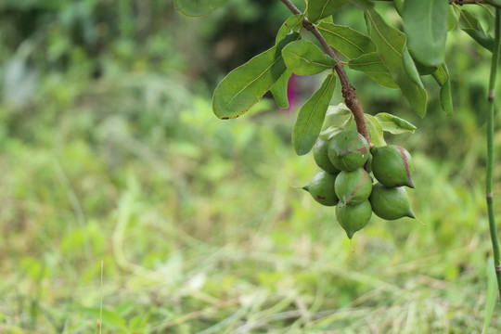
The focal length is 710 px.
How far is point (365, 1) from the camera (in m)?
0.429
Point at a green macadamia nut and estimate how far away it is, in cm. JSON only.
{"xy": [391, 202], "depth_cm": 50.3}
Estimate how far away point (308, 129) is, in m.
0.523
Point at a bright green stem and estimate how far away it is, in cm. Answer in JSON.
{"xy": [491, 150], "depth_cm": 53.2}
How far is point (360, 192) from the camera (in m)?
0.488
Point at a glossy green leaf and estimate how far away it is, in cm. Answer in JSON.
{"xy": [393, 58], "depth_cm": 47.1}
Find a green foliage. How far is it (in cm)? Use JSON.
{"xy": [250, 82], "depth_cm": 50.9}
